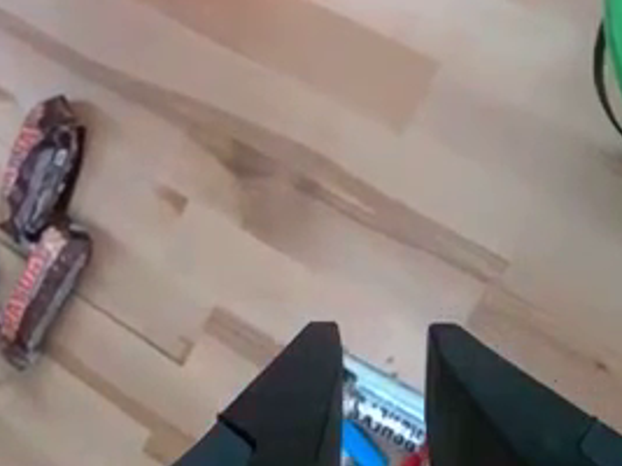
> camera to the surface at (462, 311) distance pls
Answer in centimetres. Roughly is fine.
39 cm
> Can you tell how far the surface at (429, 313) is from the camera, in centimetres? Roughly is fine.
40 cm
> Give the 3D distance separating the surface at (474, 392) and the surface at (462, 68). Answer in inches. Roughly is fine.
13 in
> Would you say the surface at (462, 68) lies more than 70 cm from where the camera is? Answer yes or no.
no
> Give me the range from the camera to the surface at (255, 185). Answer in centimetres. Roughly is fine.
43 cm
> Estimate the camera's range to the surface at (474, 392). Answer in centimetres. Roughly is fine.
8 cm
